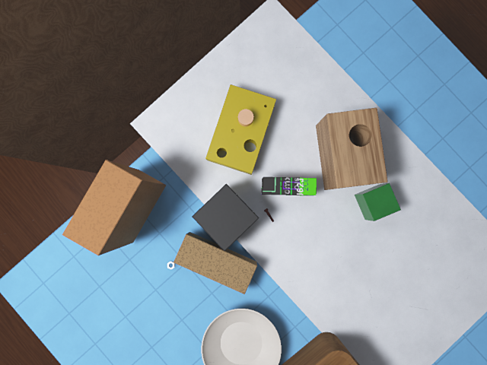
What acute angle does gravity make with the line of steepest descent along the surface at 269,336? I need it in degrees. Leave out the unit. 50
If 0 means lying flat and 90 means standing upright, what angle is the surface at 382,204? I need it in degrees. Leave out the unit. 0
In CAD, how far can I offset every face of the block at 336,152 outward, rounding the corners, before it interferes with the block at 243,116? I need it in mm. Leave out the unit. 66
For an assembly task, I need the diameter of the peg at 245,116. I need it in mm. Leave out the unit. 21
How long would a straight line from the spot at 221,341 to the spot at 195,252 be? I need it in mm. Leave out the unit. 135
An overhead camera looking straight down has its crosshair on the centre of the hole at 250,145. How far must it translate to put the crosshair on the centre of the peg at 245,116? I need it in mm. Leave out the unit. 38
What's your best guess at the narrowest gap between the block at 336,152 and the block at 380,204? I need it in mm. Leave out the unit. 5
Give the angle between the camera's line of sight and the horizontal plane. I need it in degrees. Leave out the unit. 87
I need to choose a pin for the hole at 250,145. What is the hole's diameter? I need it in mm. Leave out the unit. 18
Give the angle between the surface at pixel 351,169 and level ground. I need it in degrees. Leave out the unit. 0
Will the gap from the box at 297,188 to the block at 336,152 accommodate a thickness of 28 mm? no
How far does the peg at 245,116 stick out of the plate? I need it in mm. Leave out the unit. 13
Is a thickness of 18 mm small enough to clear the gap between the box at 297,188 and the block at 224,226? yes
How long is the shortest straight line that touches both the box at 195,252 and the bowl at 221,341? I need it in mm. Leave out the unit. 21
